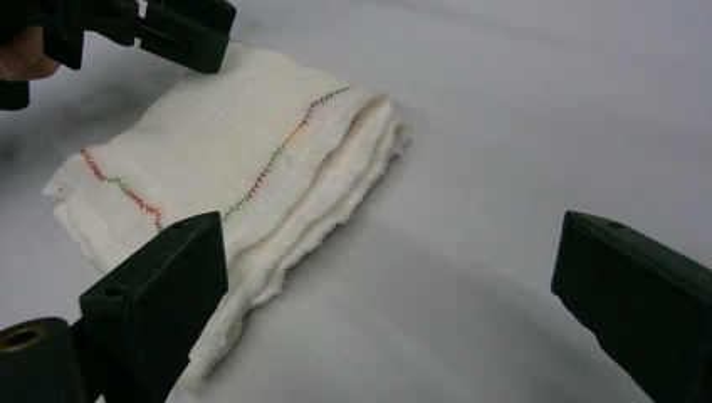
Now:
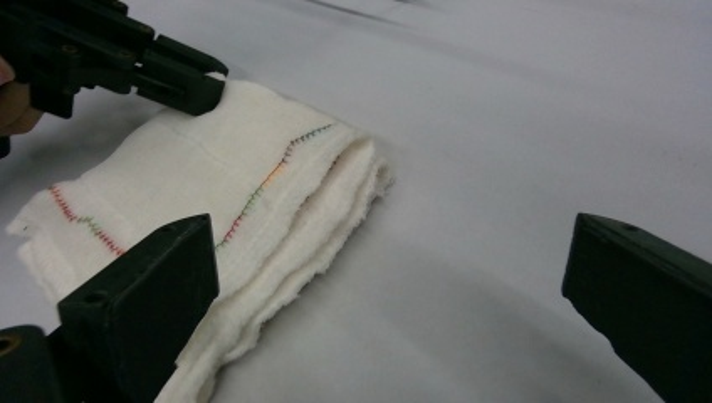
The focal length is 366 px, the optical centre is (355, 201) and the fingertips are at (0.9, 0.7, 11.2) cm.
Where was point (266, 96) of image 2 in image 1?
[284, 63]
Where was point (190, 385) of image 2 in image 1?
[220, 324]
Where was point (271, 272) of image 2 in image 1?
[294, 222]
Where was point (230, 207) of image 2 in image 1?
[254, 165]
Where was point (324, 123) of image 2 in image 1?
[342, 86]
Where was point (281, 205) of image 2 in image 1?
[303, 162]
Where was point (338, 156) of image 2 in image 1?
[357, 115]
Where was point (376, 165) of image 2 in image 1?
[394, 122]
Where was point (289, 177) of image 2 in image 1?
[310, 136]
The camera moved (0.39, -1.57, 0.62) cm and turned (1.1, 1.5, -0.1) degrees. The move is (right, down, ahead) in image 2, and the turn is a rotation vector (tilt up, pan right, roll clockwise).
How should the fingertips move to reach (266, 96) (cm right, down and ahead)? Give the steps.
Same point in image 1: (284, 63)
Lens distortion: small
Without the rotation = (284, 63) rotated by (-1.1, -1.5, 0.1) degrees = (275, 70)
Shift in y = 70 - 96 = -26 px
Pixels from centre = 70 - 201 = -131 px
Depth = (focal length * move down - pixels from centre * move ahead) / shift = (366 * (-1.57) - (-131) * 0.62) / (-26) = (-574.62 - (-81.22)) / (-26) = -493.4 / (-26) = 19.0 cm
Right of the camera = (x - centre x) * depth / focal length = (266 - 355) * 19.0 / 366 = -4.6 cm
Down from the camera = (y - centre y) * depth / focal length = (96 - 201) * 19.0 / 366 = -5.5 cm
From the fingertips = (right, down, depth) - fingertips = (-4.6, -5.5, 19.0) - (0.9, 0.7, 11.2) = (-5.5, -6.2, 7.8) cm
Between the fingers? no
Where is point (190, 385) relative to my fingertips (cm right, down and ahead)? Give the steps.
Same point in image 1: (220, 324)
Lens distortion: small
Without the rotation = (220, 324) rotated by (-1.1, -1.5, 0.1) degrees = (208, 333)
Shift in y = 333 - 385 = -52 px
Pixels from centre = 333 - 201 = 132 px
Depth = (focal length * move down - pixels from centre * move ahead) / shift = (366 * (-1.57) - 132 * 0.62) / (-52) = (-574.62 - 81.84) / (-52) = -656.46 / (-52) = 12.6 cm
Right of the camera = (x - centre x) * depth / focal length = (190 - 355) * 12.6 / 366 = -5.7 cm
Down from the camera = (y - centre y) * depth / focal length = (385 - 201) * 12.6 / 366 = 6.3 cm
From the fingertips = (right, down, depth) - fingertips = (-5.7, 6.3, 12.6) - (0.9, 0.7, 11.2) = (-6.6, 5.6, 1.4) cm
Between the fingers? no
